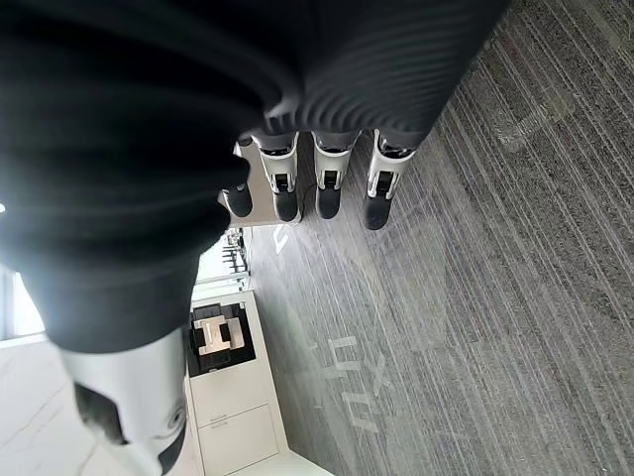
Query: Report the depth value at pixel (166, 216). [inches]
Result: Looks like 2.5 in.
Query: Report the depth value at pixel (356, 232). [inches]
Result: Looks like 43.6 in.
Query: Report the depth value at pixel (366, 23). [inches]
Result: Looks like 2.6 in.
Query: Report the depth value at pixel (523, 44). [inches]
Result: Looks like 20.6 in.
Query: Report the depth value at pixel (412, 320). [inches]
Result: Looks like 36.2 in.
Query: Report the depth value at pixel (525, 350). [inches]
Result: Looks like 24.6 in.
